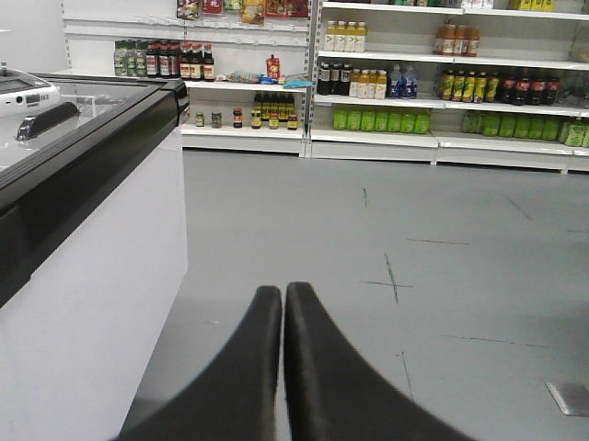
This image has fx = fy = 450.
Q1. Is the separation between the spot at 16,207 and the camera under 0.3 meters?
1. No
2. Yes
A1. 1

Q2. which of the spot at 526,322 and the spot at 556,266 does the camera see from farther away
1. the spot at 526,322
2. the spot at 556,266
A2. 2

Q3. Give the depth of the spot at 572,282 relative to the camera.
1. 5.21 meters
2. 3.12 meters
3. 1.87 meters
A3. 3

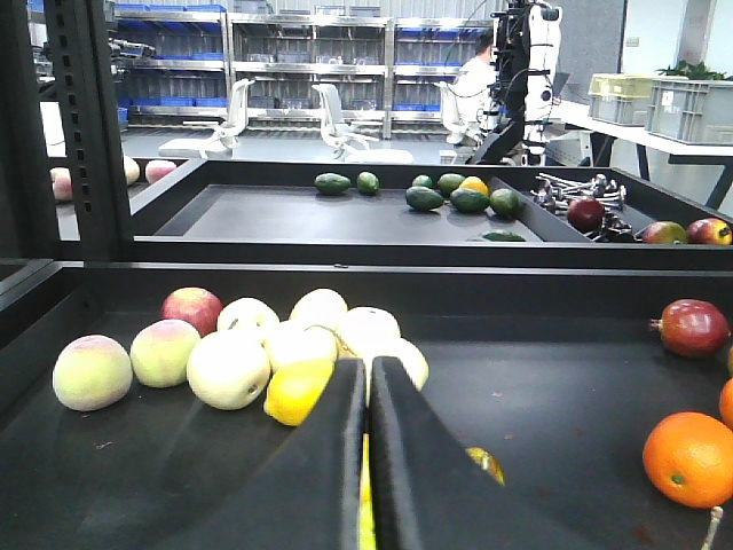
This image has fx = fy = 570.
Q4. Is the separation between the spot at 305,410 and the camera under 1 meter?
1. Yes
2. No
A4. 1

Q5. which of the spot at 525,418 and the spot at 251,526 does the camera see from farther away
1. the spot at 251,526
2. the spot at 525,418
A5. 2

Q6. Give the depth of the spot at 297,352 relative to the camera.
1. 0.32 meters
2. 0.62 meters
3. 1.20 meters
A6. 2

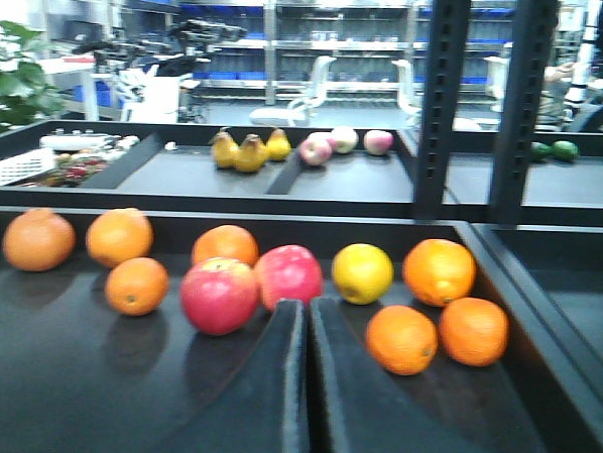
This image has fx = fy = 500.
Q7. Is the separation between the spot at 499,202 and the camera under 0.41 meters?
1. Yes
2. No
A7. 2

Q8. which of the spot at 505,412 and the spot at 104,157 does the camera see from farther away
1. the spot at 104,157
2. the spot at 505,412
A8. 1

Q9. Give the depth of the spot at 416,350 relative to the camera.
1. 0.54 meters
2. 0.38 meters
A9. 1

